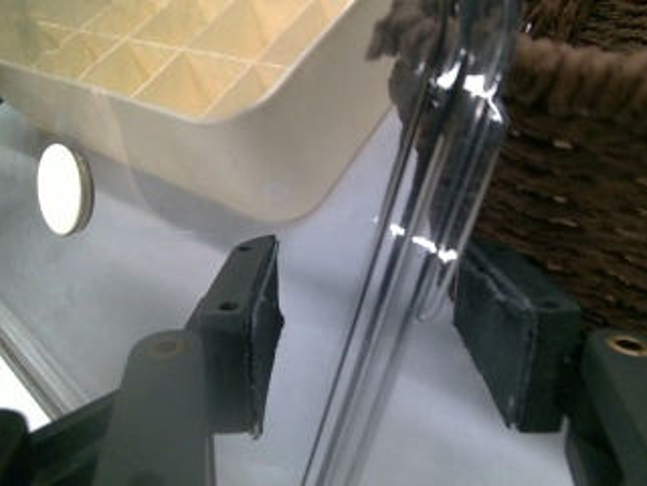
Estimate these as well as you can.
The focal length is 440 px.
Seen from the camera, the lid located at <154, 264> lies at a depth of 222 mm.
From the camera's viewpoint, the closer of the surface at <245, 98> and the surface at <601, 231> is the surface at <601, 231>.
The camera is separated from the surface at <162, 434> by 50 mm.
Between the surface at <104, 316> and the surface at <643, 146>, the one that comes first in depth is the surface at <643, 146>.
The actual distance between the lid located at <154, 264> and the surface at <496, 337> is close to 184 mm.
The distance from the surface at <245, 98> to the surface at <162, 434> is 204 mm.
